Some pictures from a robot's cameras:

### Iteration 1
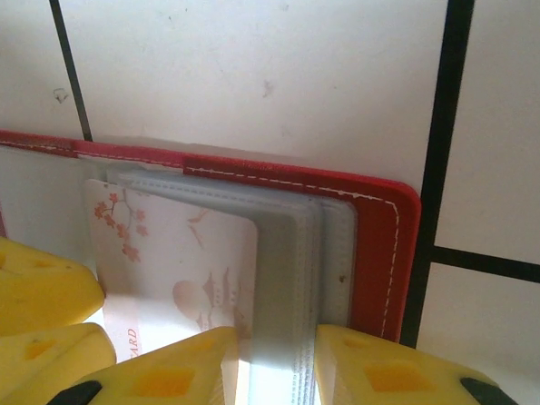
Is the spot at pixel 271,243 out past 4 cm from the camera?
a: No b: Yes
b: Yes


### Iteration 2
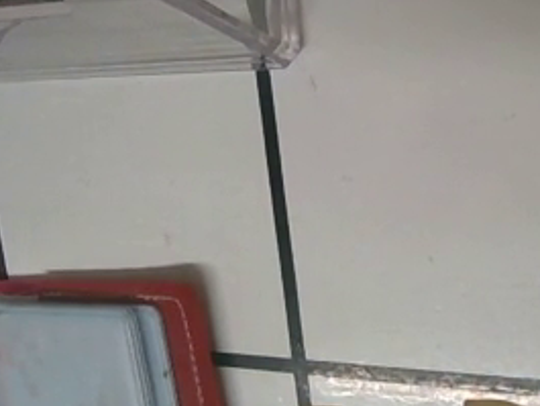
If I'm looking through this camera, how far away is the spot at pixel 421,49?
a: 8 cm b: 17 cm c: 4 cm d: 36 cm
b: 17 cm

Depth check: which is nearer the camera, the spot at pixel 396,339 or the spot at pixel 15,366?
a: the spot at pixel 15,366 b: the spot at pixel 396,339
b: the spot at pixel 396,339


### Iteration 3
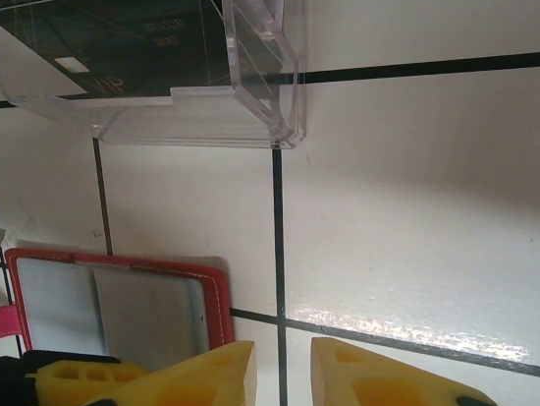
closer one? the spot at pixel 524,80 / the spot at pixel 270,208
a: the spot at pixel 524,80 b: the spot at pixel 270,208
a: the spot at pixel 524,80


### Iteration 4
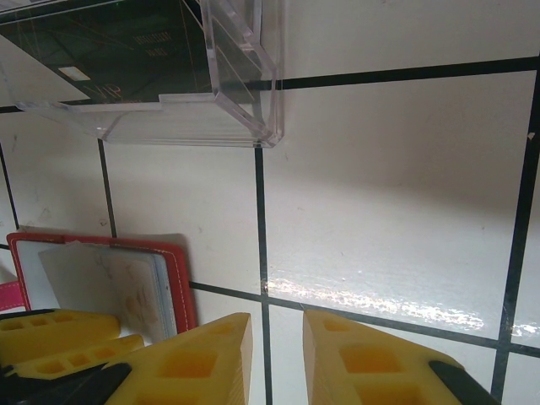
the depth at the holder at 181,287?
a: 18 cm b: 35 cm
a: 18 cm

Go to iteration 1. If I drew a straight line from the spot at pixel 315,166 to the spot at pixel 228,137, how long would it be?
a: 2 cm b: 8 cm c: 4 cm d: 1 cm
a: 2 cm

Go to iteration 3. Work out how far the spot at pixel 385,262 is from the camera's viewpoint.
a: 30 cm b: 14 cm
b: 14 cm


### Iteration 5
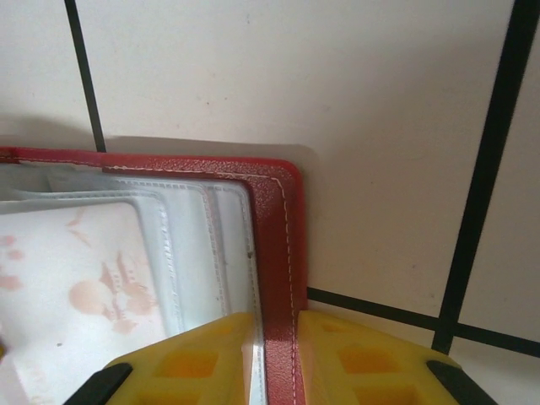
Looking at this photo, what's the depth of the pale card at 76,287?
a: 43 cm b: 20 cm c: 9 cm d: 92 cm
c: 9 cm

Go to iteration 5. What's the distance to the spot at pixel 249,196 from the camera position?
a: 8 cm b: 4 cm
a: 8 cm

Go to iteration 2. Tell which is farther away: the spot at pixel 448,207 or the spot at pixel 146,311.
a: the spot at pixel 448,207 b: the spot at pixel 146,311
b: the spot at pixel 146,311

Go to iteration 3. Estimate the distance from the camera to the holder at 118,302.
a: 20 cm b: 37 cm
a: 20 cm

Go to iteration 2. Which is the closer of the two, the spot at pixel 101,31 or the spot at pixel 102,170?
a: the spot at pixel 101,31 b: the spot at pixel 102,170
a: the spot at pixel 101,31

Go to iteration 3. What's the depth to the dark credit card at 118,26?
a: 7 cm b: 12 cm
b: 12 cm

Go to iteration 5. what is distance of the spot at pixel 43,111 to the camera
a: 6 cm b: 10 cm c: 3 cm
b: 10 cm

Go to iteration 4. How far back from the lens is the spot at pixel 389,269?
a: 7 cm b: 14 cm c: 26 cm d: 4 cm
b: 14 cm

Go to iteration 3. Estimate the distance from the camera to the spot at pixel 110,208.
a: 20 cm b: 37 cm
a: 20 cm

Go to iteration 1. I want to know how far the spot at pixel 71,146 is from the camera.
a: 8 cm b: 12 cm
b: 12 cm

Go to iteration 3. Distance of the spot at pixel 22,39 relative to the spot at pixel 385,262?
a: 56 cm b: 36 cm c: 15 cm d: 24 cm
c: 15 cm

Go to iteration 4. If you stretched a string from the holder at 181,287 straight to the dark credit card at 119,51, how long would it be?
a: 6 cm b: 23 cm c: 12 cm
c: 12 cm

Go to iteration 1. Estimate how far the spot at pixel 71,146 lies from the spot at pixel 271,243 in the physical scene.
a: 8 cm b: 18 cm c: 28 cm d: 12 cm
a: 8 cm

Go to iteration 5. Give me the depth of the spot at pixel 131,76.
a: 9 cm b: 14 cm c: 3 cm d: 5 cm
a: 9 cm

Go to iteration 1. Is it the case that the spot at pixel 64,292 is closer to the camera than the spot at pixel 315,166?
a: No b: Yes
a: No

